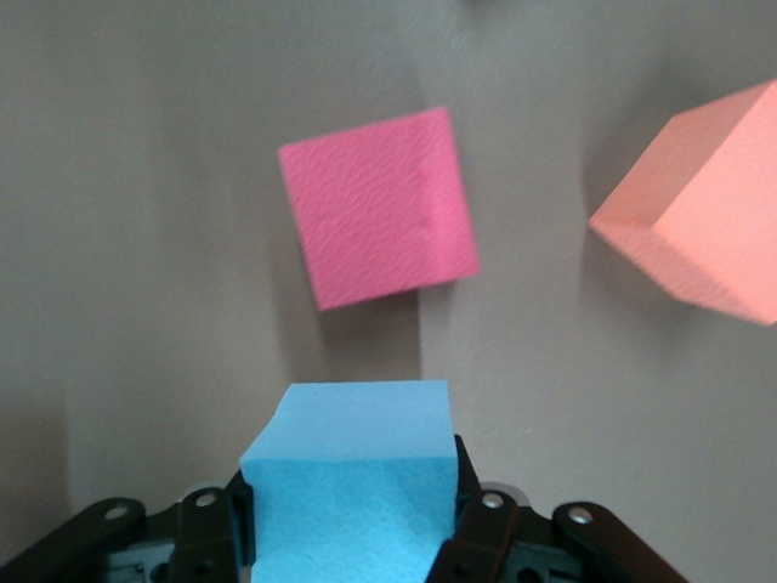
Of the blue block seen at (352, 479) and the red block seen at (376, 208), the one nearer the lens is the blue block.
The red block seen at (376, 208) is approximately 6cm in width.
